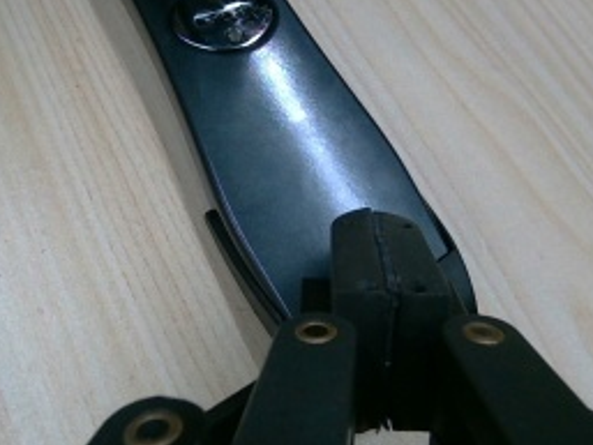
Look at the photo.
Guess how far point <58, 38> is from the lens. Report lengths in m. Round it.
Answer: The depth is 0.14 m.
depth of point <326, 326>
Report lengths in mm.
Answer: About 71 mm.
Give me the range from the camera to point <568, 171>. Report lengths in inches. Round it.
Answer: Estimated at 6 in.
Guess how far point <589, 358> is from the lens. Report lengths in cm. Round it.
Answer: Depth: 13 cm.
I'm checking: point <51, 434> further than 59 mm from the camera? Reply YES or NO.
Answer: YES
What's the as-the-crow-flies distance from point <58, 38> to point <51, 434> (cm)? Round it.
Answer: Looks like 10 cm.
